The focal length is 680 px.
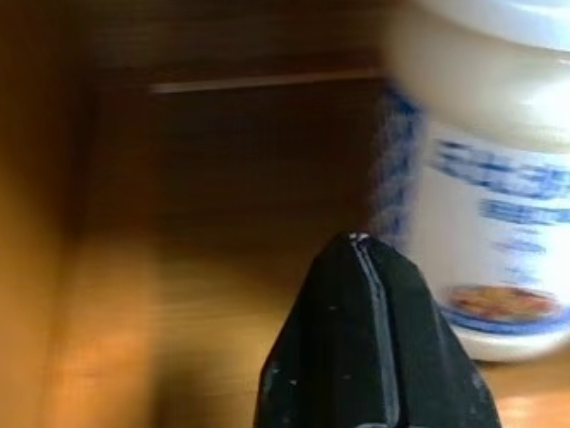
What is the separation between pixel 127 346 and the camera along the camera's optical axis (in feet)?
0.497

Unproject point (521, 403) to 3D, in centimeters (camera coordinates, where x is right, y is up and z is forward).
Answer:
(5.3, -4.2, 14.9)

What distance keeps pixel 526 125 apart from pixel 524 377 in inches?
2.65

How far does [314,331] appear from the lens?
0.085m

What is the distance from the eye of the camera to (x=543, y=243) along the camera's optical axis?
131 mm

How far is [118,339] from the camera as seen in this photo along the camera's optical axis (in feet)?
0.503

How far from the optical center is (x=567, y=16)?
0.103 meters

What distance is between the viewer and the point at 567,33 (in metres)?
0.105

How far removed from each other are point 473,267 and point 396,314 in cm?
6.1

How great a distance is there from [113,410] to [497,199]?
8.6 cm

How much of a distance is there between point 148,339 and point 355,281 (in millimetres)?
77

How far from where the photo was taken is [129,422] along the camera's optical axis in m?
0.134

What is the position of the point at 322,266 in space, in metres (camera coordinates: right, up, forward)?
(0.006, -0.008, 0.098)

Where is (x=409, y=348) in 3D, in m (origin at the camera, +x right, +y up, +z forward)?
(0.015, -0.016, 0.079)

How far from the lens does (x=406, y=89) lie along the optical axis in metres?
0.129

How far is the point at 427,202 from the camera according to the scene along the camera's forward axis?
0.452ft

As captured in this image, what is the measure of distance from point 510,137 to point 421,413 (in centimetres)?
6.2
